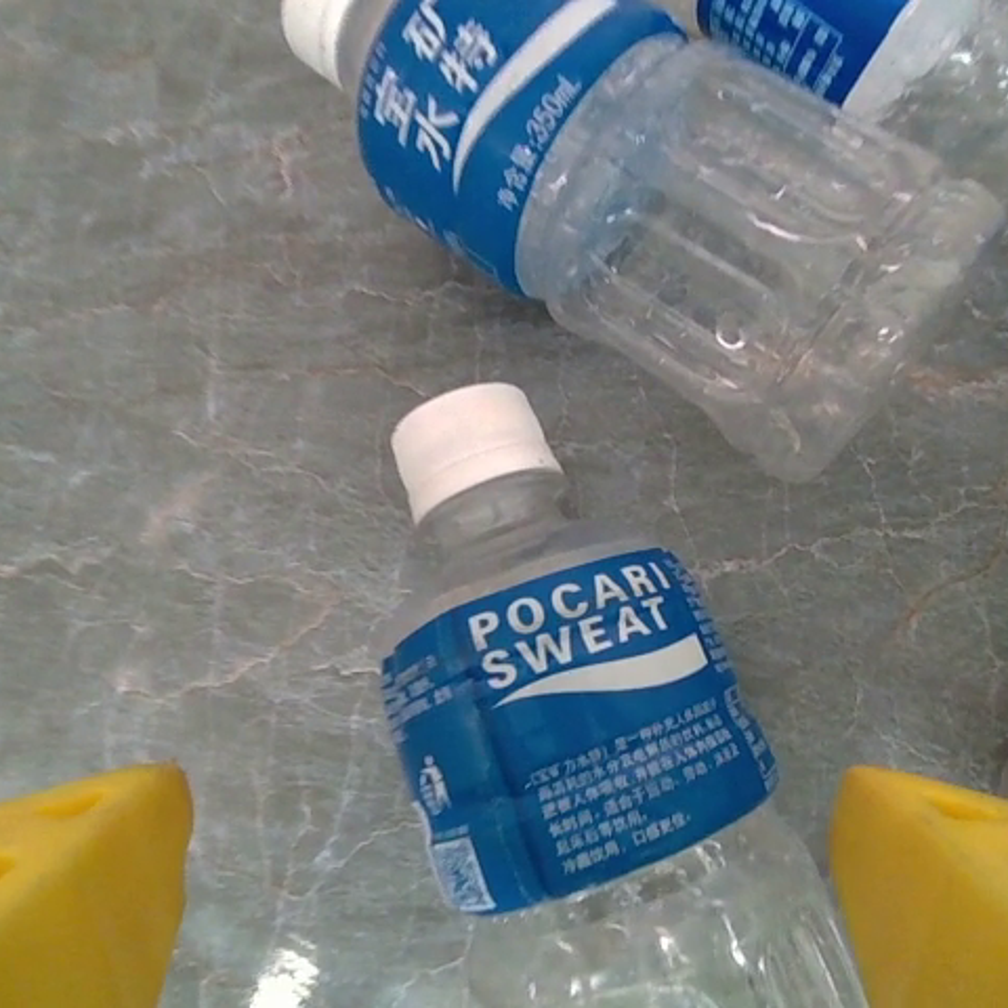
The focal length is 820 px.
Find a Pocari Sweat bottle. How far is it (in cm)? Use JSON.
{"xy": [589, 761], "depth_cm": 12.3}
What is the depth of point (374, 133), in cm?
16.9
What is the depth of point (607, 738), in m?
0.124
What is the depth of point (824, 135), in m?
0.140
